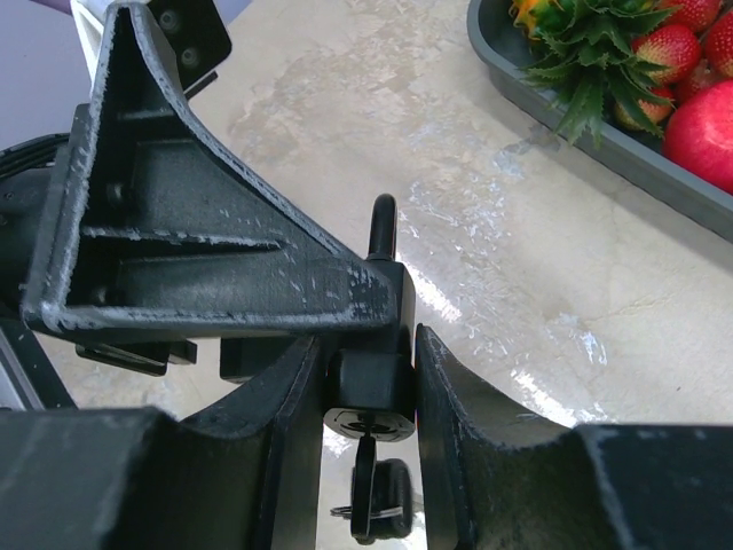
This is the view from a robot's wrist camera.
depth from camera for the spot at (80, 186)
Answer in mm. 113mm
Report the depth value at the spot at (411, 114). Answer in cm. 40.3cm
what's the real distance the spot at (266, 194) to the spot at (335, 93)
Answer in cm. 34.4cm
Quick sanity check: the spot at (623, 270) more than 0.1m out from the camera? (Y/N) Y
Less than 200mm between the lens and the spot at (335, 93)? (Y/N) N
